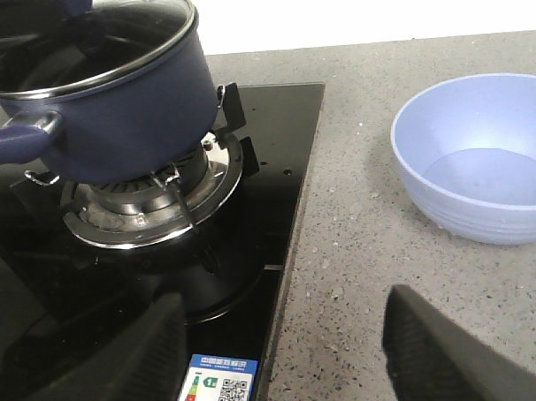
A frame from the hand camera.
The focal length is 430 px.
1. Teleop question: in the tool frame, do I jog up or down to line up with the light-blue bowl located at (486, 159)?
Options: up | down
down
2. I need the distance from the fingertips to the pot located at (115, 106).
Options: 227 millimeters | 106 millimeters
227 millimeters
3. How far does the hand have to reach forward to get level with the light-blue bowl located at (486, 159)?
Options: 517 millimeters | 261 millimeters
261 millimeters
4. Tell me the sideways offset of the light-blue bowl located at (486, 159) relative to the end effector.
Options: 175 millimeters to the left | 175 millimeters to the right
175 millimeters to the right
